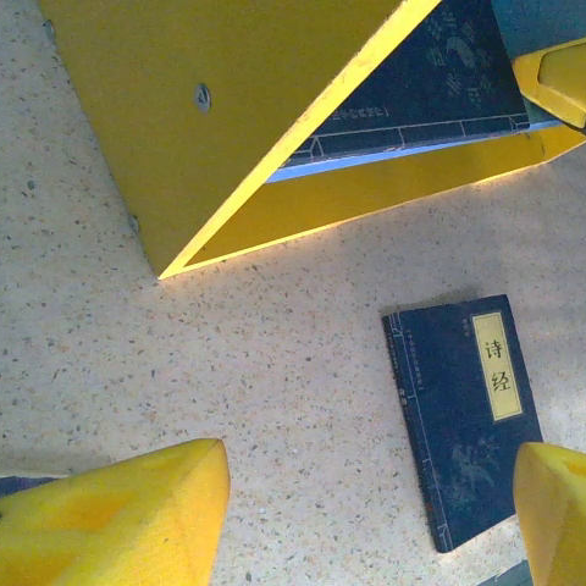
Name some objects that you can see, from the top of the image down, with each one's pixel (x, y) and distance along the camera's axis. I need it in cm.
dark blue book: [452, 79], 25.2 cm
yellow box: [191, 108], 19.2 cm
dark blue book: [465, 394], 40.0 cm

